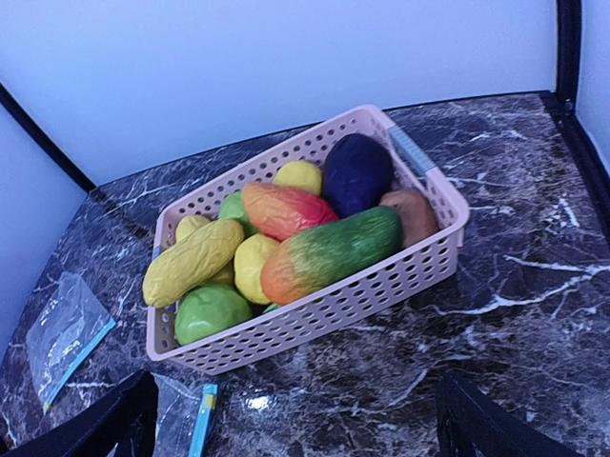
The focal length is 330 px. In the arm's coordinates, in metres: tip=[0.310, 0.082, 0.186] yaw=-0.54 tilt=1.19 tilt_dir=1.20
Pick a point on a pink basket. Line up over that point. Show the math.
Pink basket: pixel (417, 267)
Going straight down, the gripper lands at: (387, 430)
Offset right in the picture: about 0.048 m
Offset up in the picture: about 0.115 m
Picture right, in the arm's axes = (cos(yaw), sin(yaw)) = (cos(-0.54), sin(-0.54)) = (0.858, -0.514)
Picture up, in the arm's axes = (-sin(yaw), cos(yaw)) = (0.514, 0.858)
Move = offset right * picture right + offset up * picture up = 0.048 * (0.858, -0.514) + 0.115 * (0.514, 0.858) = (0.100, 0.074) m
Target = tip + move = (0.310, 0.082) + (0.100, 0.074) = (0.410, 0.156) m
Distance to move = sqrt(0.100^2 + 0.074^2) = 0.124 m
Already lined up (within 0.02 m)? 0.124 >= 0.02, so no
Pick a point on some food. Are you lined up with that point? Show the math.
Food: pixel (325, 254)
Going straight down, the gripper lands at: (387, 430)
Offset right in the picture: about -0.013 m
Offset up in the picture: about 0.116 m
Picture right, in the arm's axes = (cos(yaw), sin(yaw)) = (cos(-0.54), sin(-0.54)) = (0.858, -0.514)
Picture up, in the arm's axes = (-sin(yaw), cos(yaw)) = (0.514, 0.858)
Move = offset right * picture right + offset up * picture up = -0.013 * (0.858, -0.514) + 0.116 * (0.514, 0.858) = (0.048, 0.106) m
Target = tip + move = (0.310, 0.082) + (0.048, 0.106) = (0.358, 0.188) m
Distance to move = sqrt(0.048^2 + 0.106^2) = 0.116 m
Lined up (within 0.02 m)? 0.116 >= 0.02, so no
